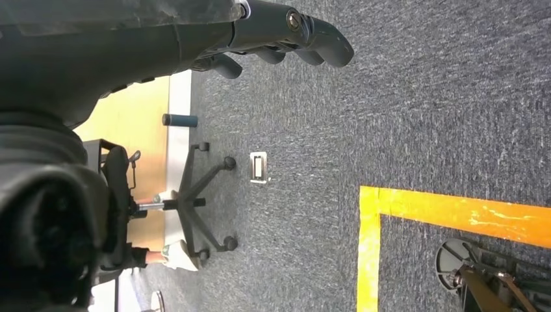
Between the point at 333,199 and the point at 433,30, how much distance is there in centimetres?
41.7

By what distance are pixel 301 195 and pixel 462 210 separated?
389mm

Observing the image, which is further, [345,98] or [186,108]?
[186,108]

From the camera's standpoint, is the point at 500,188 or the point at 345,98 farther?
the point at 345,98

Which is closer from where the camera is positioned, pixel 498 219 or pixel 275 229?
pixel 498 219

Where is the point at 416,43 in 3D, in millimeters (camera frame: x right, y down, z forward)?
(293, -237, 579)

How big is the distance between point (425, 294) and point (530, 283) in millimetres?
170

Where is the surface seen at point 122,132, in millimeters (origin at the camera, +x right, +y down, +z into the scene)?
(-673, -108, 1232)

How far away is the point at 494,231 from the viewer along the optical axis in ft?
1.410

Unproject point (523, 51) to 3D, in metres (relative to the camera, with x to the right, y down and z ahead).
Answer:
(0.398, -0.170, 0.447)

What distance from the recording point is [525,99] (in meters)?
0.437

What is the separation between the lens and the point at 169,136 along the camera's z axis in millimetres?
1316

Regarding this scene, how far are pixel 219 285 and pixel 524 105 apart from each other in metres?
1.007

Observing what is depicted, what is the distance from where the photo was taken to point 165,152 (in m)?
1.320

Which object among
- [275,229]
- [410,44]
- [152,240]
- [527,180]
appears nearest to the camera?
[527,180]

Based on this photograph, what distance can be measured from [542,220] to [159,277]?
153.9 cm

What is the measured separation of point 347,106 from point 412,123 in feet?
0.558

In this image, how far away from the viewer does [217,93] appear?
1.162m

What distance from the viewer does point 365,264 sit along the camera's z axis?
0.599m

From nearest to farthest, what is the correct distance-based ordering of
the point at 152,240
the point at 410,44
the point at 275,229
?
the point at 410,44
the point at 275,229
the point at 152,240

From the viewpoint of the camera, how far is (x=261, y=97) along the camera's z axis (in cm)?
95.0

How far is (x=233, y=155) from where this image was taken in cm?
103.9

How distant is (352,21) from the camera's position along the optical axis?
70.3 centimetres
